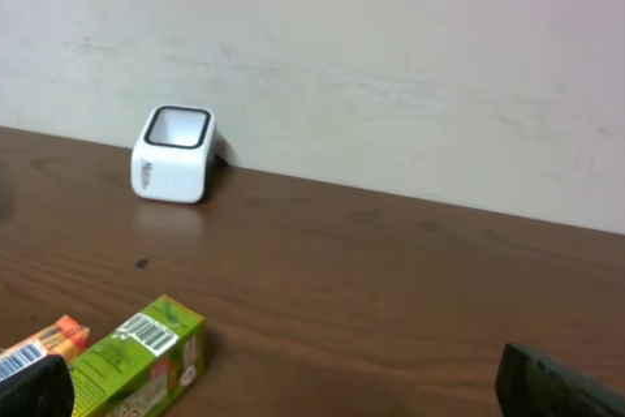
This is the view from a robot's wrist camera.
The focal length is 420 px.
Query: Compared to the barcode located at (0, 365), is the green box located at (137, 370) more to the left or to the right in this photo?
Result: right
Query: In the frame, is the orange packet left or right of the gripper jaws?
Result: left
